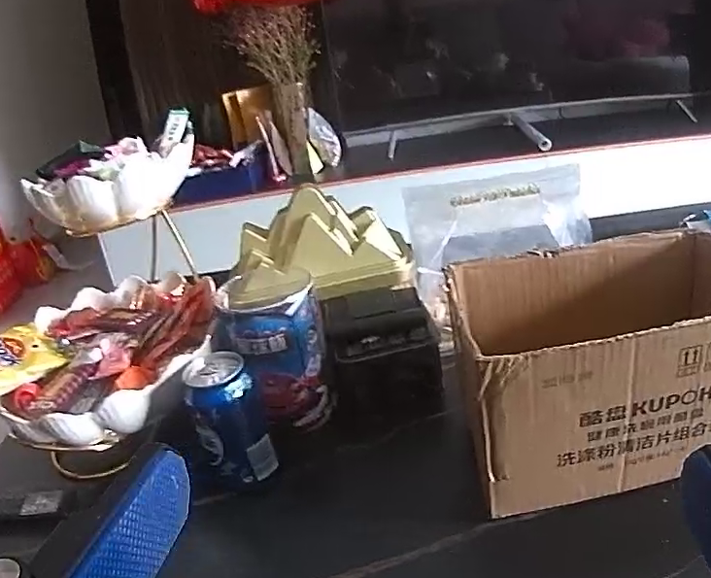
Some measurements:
**Question:** If I'm looking through this camera, how far away is the spot at (x=23, y=251) in m?
**Answer:** 2.52 m

**Question:** how much behind the spot at (x=670, y=214) is the spot at (x=41, y=108)
[m]
**Answer:** 1.43 m

**Question:** How far does the camera sit from the spot at (x=490, y=135) in m?
**Answer:** 1.74 m

**Question:** Looking at this photo, what's the depth of the spot at (x=638, y=411) in m?
**Answer:** 0.37 m

**Question:** Please compute the straight-line distance between the spot at (x=628, y=54) and the spot at (x=588, y=263). [m]
**Answer:** 1.53 m

